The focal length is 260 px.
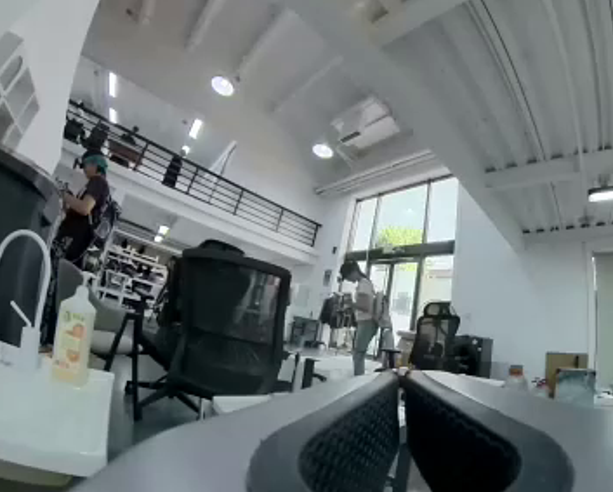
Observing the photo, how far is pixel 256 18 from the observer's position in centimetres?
473.3

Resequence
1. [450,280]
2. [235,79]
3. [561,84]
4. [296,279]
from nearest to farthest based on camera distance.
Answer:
1. [561,84]
2. [450,280]
3. [235,79]
4. [296,279]

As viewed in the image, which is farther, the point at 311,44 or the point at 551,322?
the point at 311,44

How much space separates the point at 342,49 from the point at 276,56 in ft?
16.818

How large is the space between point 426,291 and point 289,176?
16.849ft

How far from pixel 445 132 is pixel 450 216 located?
3596mm

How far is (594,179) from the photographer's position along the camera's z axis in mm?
1609

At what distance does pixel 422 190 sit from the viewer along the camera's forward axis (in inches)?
229.61

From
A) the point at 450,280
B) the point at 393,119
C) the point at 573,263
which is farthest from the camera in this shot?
the point at 393,119

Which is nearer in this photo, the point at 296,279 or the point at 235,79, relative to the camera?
the point at 235,79

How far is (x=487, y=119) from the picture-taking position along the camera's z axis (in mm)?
1681

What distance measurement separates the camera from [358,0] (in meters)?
1.256

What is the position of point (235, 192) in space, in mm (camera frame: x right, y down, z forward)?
(-1883, -1382, 7081)

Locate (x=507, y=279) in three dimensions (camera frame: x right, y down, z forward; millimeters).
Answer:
(3161, 562, 3331)

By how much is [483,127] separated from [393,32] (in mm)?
1197

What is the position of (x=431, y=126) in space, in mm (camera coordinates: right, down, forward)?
(934, -974, 1795)

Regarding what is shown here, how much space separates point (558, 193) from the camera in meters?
2.066

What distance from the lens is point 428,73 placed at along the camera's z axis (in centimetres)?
153.5

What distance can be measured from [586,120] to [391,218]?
5259 millimetres

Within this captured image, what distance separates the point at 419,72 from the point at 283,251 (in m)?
6.189

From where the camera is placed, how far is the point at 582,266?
93.95 inches

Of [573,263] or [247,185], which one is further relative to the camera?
[247,185]

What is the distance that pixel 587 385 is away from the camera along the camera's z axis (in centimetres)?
166.5
